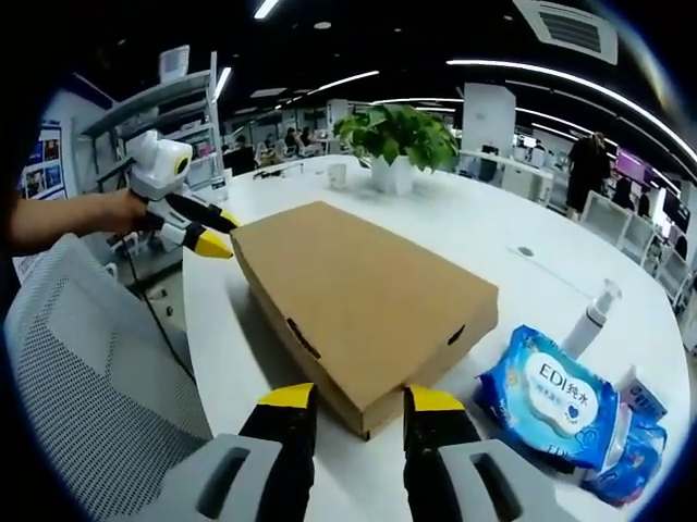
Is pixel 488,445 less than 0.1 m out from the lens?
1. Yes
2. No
1. Yes
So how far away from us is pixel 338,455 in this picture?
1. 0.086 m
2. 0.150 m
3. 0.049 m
2. 0.150 m
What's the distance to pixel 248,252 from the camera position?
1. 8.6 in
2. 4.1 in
1. 8.6 in
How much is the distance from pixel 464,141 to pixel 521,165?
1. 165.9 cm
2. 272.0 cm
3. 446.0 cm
2. 272.0 cm
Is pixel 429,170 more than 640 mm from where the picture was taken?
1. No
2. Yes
2. Yes
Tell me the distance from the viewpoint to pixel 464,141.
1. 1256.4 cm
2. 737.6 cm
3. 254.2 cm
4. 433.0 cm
4. 433.0 cm
